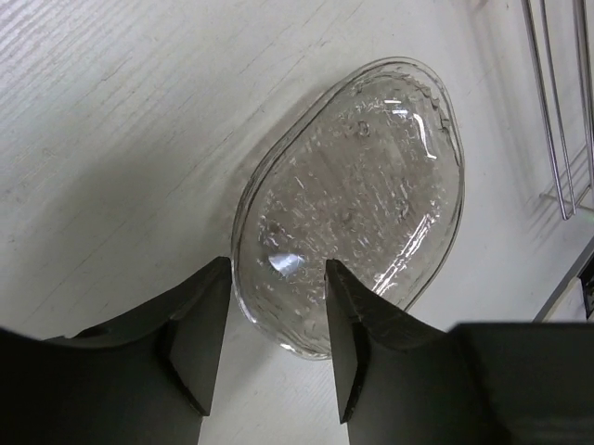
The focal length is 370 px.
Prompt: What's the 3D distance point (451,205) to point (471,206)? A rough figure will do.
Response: 5 centimeters

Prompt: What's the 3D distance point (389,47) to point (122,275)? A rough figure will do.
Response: 17 centimeters

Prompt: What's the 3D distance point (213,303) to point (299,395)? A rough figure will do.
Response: 14 centimeters

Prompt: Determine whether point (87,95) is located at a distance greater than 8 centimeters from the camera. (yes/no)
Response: yes

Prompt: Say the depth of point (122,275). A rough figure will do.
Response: 15 centimeters

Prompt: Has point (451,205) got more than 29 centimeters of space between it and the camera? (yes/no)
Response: no

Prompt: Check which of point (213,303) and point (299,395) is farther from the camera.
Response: point (299,395)

